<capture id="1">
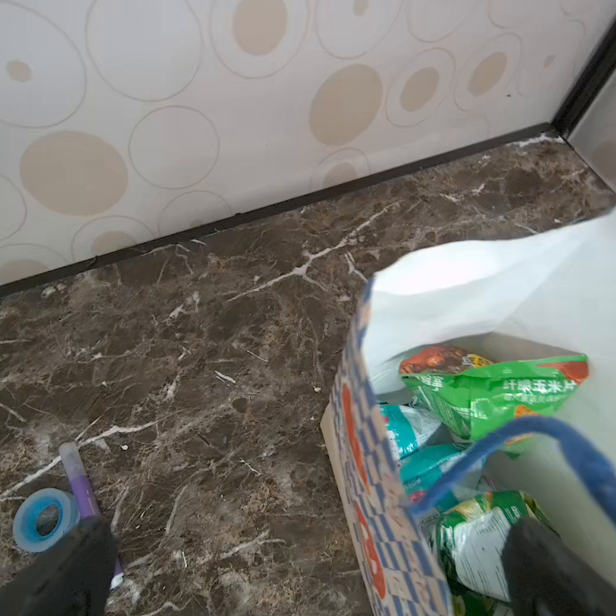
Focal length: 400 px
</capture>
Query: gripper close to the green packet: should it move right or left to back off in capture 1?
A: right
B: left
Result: B
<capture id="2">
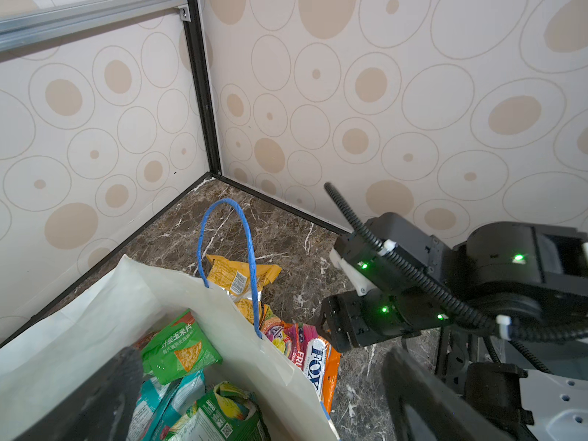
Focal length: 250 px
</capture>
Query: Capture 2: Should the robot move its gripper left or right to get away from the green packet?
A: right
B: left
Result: A
